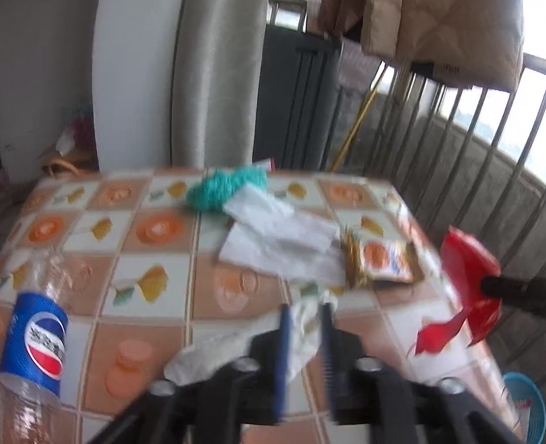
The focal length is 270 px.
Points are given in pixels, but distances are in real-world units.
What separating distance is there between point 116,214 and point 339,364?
38.2cm

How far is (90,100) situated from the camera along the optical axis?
0.69m

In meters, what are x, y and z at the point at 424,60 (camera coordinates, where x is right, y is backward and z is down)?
(0.431, -0.609, -0.503)

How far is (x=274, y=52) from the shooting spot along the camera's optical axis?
2.437ft

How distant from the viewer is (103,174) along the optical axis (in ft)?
1.47

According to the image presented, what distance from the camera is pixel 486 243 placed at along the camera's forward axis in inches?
33.90

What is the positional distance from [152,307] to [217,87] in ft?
2.32

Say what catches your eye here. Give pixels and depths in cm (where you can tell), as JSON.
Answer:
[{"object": "empty Pepsi bottle", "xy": [33, 349]}, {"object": "yellow snack packet", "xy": [382, 261], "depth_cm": 30.2}, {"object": "grey curtain", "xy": [218, 59], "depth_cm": 69.0}, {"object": "wrapper", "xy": [468, 287], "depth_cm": 17.5}, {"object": "crumpled white tissue", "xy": [301, 340], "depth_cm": 22.2}, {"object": "metal railing", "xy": [543, 129]}]

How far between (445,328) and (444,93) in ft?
4.23

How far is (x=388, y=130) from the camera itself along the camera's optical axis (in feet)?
4.88

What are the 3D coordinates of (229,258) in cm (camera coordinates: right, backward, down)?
(-5.0, -30.2, 4.1)

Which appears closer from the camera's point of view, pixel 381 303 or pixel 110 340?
pixel 110 340

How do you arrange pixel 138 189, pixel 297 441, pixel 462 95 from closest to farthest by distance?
pixel 297 441
pixel 138 189
pixel 462 95

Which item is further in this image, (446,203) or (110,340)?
(446,203)

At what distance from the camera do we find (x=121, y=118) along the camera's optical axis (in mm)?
744

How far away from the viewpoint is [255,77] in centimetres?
74.3

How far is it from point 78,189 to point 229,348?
1.355 ft

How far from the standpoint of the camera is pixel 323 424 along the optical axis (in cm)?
16.3
